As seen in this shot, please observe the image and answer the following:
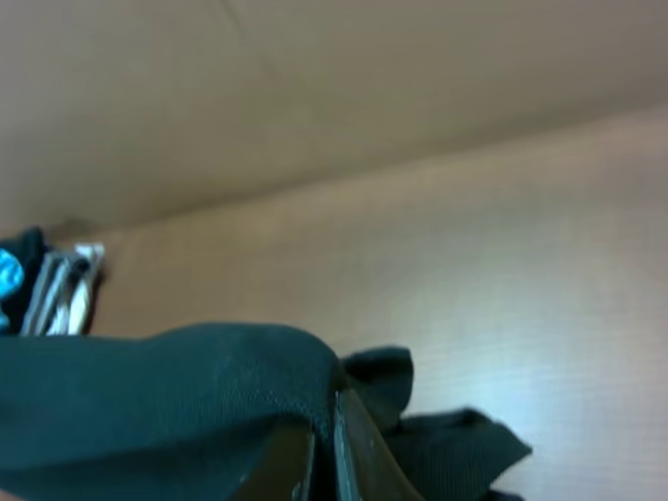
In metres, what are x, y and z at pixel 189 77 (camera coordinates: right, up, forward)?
(-0.179, 0.215, 0.554)

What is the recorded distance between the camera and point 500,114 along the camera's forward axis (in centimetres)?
61.4

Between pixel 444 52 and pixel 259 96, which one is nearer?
pixel 444 52

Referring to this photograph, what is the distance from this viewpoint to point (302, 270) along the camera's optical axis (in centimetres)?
65.8

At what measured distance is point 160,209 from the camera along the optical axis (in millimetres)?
805

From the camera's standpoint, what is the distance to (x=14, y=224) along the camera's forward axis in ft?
2.809

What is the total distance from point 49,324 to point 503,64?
776mm

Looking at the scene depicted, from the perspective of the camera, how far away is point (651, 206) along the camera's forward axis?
1.705 ft

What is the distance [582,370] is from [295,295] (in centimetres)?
36.1

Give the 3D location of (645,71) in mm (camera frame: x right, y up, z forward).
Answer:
(380, 219, 554)

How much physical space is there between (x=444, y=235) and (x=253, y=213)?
318 millimetres

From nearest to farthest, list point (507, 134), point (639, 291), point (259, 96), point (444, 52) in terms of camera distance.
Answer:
point (639, 291) → point (444, 52) → point (259, 96) → point (507, 134)

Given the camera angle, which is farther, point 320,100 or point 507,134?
point 507,134

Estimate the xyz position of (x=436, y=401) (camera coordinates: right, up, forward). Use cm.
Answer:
(11.5, -17.0, 51.0)

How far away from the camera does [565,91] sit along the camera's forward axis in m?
0.579

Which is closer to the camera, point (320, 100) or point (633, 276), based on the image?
point (633, 276)

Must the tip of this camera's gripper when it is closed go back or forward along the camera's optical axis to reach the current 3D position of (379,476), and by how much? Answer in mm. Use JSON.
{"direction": "back", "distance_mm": 36}

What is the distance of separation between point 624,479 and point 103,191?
806 mm

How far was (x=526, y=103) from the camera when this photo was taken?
597 millimetres

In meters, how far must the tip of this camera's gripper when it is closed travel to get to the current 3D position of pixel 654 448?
0.466

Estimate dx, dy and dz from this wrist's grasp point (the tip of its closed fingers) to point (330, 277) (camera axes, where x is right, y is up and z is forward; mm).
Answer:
(-3, -3, 541)

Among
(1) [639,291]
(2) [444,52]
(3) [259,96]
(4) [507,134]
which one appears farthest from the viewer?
(4) [507,134]

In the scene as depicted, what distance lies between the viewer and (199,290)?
2.345ft

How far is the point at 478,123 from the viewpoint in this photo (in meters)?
0.629

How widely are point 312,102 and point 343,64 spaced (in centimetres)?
7.1

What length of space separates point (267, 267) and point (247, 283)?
0.040 m

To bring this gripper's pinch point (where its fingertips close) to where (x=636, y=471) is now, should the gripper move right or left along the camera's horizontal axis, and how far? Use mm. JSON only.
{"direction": "right", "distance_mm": 280}
